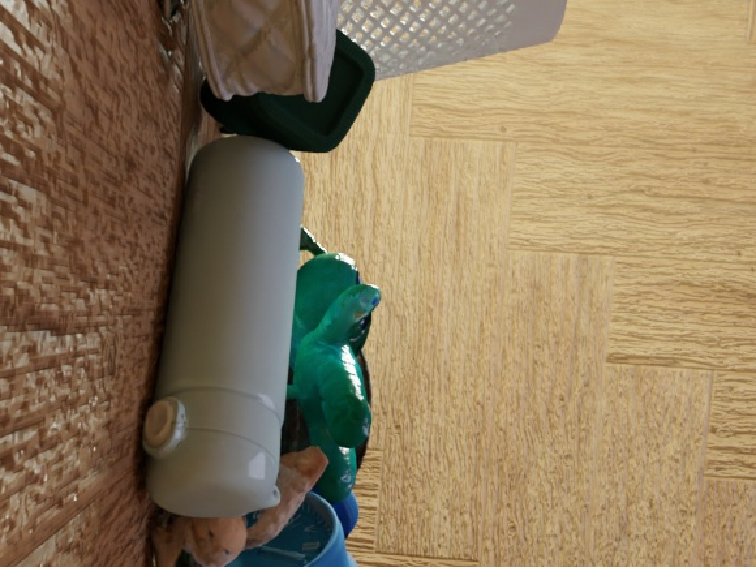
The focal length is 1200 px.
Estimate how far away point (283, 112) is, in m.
0.646
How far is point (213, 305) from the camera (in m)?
0.581
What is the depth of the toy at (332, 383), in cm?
71.5
